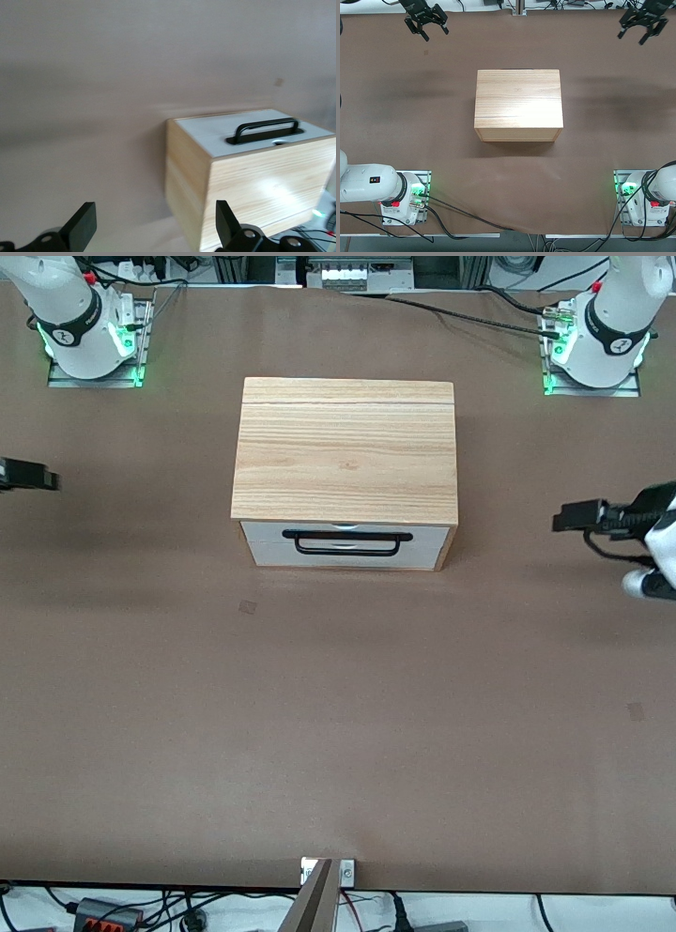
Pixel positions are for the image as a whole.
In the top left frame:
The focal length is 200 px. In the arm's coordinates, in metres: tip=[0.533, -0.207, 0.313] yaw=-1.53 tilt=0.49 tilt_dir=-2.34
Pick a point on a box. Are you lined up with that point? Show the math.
Box: pixel (252, 179)
Spot straight below the gripper: (112, 99)
Offset right in the picture ≈ 0.218 m
Offset up in the picture ≈ -0.125 m
Picture right, in the arm's axes = (cos(yaw), sin(yaw)) = (cos(-1.53), sin(-1.53)) = (0.041, -0.999)
Picture up, in the arm's axes = (-sin(yaw), cos(yaw)) = (0.999, 0.041)
Move = offset right · picture right + offset up · picture up = 0.218 · (0.041, -0.999) + (-0.125) · (0.999, 0.041) = (-0.116, -0.223) m
New position = tip + move = (0.533, -0.207) + (-0.116, -0.223) = (0.417, -0.430) m
Length of the move = √((-0.116)² + (-0.223)²) = 0.251 m
Lined up (within 0.02 m)? 0.251 ≥ 0.02, so no
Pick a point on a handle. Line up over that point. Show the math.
Handle: pixel (267, 122)
Spot straight below the gripper: (112, 99)
Offset right in the picture ≈ 0.289 m
Offset up in the picture ≈ -0.046 m
Picture right, in the arm's axes = (cos(yaw), sin(yaw)) = (cos(-1.53), sin(-1.53)) = (0.041, -0.999)
Picture up, in the arm's axes = (-sin(yaw), cos(yaw)) = (0.999, 0.041)
Move = offset right · picture right + offset up · picture up = 0.289 · (0.041, -0.999) + (-0.046) · (0.999, 0.041) = (-0.034, -0.291) m
New position = tip + move = (0.533, -0.207) + (-0.034, -0.291) = (0.499, -0.498) m
Length of the move = √((-0.034)² + (-0.291)²) = 0.293 m
Lined up to begin with (within 0.02 m)? 0.293 ≥ 0.02, so no
